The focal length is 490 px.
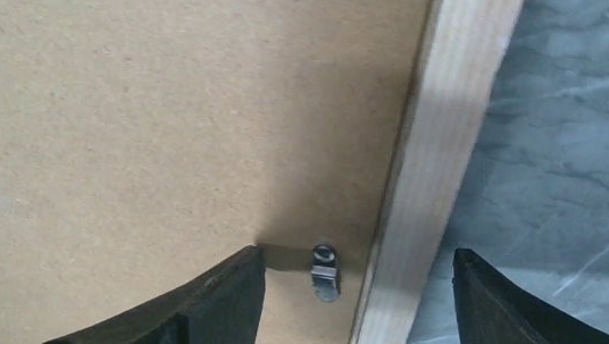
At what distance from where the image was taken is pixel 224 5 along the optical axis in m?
0.124

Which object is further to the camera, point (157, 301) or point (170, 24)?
point (170, 24)

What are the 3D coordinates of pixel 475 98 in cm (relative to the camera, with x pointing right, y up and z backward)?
(4.1, 1.8, -11.3)

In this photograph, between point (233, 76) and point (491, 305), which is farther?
point (233, 76)

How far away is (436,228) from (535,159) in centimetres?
3.3

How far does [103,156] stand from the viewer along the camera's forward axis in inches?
6.27

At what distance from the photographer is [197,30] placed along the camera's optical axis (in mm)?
129

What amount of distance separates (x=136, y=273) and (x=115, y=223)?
0.071 feet

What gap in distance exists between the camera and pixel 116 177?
0.533 ft

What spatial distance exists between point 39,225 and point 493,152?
0.154 m

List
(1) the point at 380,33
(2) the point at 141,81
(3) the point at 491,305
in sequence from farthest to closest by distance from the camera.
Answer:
(2) the point at 141,81
(1) the point at 380,33
(3) the point at 491,305

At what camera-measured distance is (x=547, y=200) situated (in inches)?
5.08

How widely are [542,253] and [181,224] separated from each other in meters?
0.114

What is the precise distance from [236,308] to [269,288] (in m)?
0.049

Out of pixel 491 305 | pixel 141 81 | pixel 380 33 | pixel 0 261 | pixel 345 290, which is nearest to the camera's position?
pixel 491 305

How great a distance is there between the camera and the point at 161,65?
137mm

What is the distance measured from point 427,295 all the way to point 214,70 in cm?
9.7

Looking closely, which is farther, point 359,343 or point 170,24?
point 359,343

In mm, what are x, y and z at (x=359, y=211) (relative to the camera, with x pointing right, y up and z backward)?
(17, -12, -145)

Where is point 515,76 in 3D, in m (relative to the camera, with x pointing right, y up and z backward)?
(0.051, 0.023, -0.114)

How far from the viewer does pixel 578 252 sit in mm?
135

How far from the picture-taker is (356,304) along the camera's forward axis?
166 mm

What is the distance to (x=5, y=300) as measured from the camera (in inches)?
8.34
